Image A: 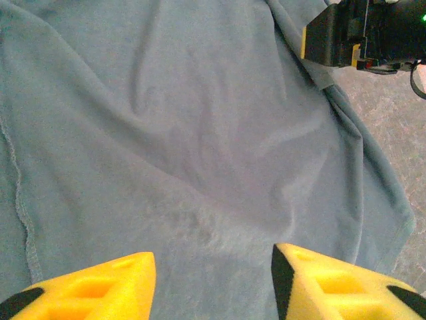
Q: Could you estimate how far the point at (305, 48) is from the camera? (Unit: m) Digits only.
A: 0.300
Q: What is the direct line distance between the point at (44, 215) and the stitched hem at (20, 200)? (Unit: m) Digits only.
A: 0.018
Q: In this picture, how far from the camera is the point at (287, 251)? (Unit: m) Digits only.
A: 0.084
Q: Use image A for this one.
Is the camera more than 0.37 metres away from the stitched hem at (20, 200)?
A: no
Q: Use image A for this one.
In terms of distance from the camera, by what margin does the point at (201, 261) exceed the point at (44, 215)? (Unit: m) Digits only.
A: 0.047
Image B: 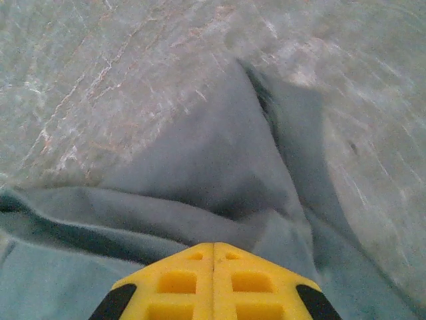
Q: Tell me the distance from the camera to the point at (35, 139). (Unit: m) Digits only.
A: 0.210
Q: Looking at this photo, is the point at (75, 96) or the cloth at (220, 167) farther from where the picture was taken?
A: point at (75, 96)
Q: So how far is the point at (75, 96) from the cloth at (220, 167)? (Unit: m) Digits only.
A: 0.129
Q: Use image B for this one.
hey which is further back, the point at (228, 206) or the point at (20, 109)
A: point at (20, 109)
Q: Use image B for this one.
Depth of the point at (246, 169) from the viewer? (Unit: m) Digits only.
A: 0.162
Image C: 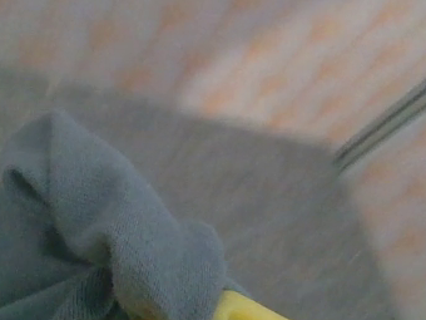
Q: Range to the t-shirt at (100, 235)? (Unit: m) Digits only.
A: 0.084
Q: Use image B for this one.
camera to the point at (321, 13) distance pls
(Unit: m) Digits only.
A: 0.160
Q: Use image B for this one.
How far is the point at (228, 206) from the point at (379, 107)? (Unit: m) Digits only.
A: 0.109
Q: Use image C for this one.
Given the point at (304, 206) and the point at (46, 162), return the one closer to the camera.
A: point at (46, 162)
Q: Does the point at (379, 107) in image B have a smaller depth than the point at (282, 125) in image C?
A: yes
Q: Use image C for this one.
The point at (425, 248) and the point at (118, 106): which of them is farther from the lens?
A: point at (425, 248)
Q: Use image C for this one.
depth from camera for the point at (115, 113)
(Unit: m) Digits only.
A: 0.688
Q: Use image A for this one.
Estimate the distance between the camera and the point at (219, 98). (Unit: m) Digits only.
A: 0.286
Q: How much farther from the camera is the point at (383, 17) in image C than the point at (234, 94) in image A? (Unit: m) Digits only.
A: 0.410
